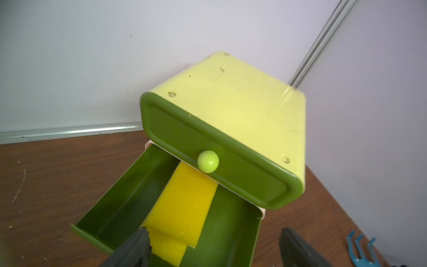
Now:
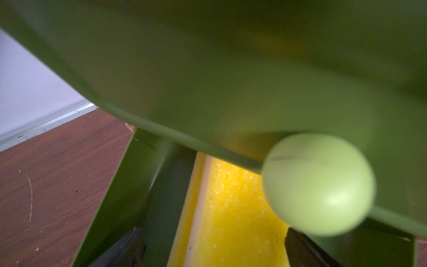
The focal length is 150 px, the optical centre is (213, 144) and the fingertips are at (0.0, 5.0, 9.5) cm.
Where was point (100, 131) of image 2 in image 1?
[100, 149]
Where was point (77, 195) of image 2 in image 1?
[64, 190]
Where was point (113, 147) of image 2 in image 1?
[107, 162]
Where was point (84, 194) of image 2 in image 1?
[71, 190]
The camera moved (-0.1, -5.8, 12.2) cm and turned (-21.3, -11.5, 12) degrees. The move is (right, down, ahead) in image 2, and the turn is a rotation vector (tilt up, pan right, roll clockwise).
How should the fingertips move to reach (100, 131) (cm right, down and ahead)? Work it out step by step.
Match in image 1: (100, 149)
Lens distortion: small
Without the rotation = (100, 149) rotated by (21.3, 11.5, -12) degrees = (137, 113)
Shift in x = 137 - 100 = 37 px
Pixels from centre = 137 - 213 = -76 px
Depth = (focal length × move right - pixels from centre × move ahead) / shift = (150 × (-0.1) - (-76) × 12.2) / 37 = (-15 - (-927.2)) / 37 = 912.2 / 37 = 24.7 cm
Right of the camera = (x - centre x) × depth / focal length = (100 - 213) × 24.7 / 150 = -18.6 cm
Down from the camera = (y - centre y) × depth / focal length = (131 - 144) × 24.7 / 150 = -2.1 cm
Offset = (right, down, depth) - fingertips = (-18.6, -2.1, 24.7) - (0.0, 5.0, 9.5) = (-18.6, -7.1, 15.2) cm
Is that point where the fingertips would close? no
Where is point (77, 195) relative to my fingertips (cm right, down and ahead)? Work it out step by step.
Match in image 1: (64, 190)
Lens distortion: small
Without the rotation = (64, 190) rotated by (21.3, 11.5, -12) degrees = (126, 152)
Shift in x = 126 - 77 = 49 px
Pixels from centre = 126 - 213 = -87 px
Depth = (focal length × move right - pixels from centre × move ahead) / shift = (150 × (-0.1) - (-87) × 12.2) / 49 = (-15 - (-1061.4)) / 49 = 1046.4 / 49 = 21.4 cm
Right of the camera ≈ -19.6 cm
Down from the camera ≈ 6.8 cm
Offset = (right, down, depth) - fingertips = (-19.6, 6.8, 21.4) - (0.0, 5.0, 9.5) = (-19.6, 1.8, 11.9) cm
Is that point where the fingertips would close? no
